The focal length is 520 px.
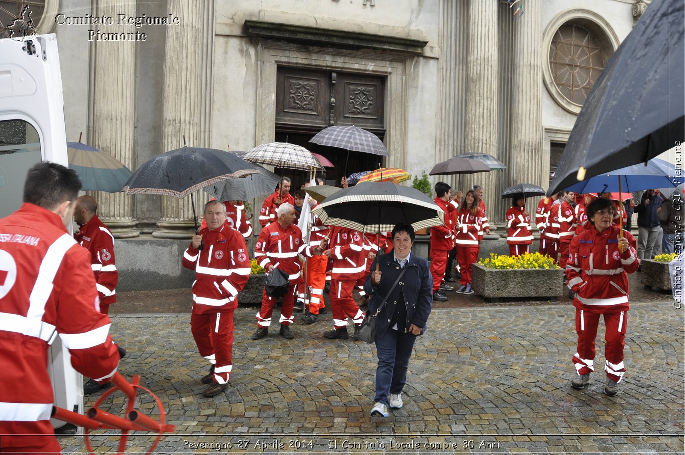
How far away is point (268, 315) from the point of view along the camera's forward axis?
6.83 metres

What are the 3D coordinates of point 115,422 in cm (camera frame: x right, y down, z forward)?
(-108, 92, 246)

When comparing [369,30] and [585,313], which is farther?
[369,30]

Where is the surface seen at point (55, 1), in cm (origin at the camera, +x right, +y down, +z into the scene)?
(-556, -439, 1009)

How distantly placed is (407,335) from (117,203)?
299 inches

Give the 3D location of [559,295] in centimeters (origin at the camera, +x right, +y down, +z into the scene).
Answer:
(388, 122, 931)

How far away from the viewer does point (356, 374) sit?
552 cm

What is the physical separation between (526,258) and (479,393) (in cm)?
505

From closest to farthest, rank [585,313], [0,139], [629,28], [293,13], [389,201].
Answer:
[0,139] → [389,201] → [585,313] → [293,13] → [629,28]

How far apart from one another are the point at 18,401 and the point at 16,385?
3.0 inches

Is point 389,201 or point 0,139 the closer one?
point 0,139

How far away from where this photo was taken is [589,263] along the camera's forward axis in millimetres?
5273

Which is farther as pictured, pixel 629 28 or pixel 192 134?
pixel 629 28

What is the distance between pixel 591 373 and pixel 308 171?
770 centimetres

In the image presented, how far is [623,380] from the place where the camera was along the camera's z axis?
213 inches

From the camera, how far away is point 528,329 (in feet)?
24.1

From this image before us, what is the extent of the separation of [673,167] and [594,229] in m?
0.92

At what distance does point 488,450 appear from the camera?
3953 mm

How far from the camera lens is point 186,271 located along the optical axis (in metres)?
10.4

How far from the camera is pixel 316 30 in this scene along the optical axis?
1130 cm

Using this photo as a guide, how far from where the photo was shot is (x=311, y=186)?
804cm

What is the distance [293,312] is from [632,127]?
7076 mm

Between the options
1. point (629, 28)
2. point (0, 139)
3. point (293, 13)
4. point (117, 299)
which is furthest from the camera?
point (629, 28)
